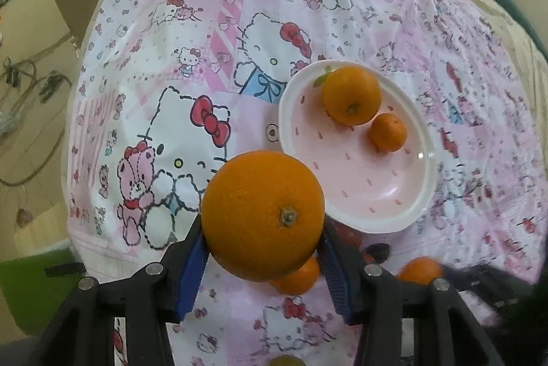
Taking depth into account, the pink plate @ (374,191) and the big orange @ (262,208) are 7.3 in apart.
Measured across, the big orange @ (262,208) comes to 2.1 in.
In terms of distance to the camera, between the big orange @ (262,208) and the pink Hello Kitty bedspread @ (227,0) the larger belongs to the pink Hello Kitty bedspread.
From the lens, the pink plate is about 9.3 in away.
